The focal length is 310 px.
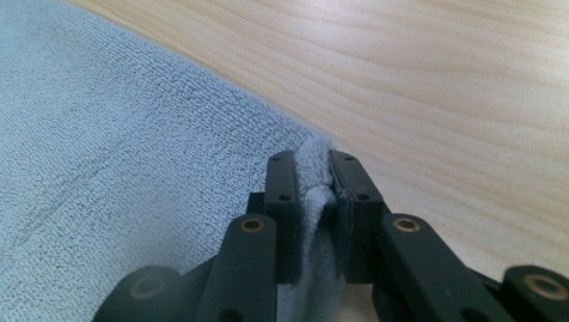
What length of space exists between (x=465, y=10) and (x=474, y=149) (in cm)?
7.7

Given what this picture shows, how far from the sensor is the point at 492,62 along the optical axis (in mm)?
129

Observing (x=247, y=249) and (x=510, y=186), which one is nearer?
(x=247, y=249)

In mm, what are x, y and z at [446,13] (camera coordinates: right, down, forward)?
(78, -72, 147)

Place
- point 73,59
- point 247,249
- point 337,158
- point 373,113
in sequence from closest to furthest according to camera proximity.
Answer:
point 247,249
point 337,158
point 373,113
point 73,59

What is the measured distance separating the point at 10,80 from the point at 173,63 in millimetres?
103

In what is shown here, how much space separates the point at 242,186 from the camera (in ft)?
0.332

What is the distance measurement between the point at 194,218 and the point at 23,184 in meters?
0.083

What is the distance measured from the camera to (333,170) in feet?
0.294

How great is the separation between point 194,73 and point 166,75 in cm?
1.6

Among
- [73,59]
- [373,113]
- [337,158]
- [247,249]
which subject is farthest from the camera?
[73,59]

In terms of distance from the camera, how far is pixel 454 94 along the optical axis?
0.410 feet

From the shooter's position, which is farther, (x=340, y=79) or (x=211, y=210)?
(x=340, y=79)

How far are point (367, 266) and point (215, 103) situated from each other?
89 mm

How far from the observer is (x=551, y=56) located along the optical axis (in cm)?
12.5

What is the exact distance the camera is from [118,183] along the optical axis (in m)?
0.113

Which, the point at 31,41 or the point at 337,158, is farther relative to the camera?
the point at 31,41

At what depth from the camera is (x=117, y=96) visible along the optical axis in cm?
15.0

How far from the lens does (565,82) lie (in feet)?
0.388

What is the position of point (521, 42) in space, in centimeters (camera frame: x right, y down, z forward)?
(10.2, -5.1, 13.1)

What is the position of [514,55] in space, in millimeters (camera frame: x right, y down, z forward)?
(98, -45, 128)

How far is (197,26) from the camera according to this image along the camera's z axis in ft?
0.585

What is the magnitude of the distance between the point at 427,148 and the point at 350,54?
59 millimetres
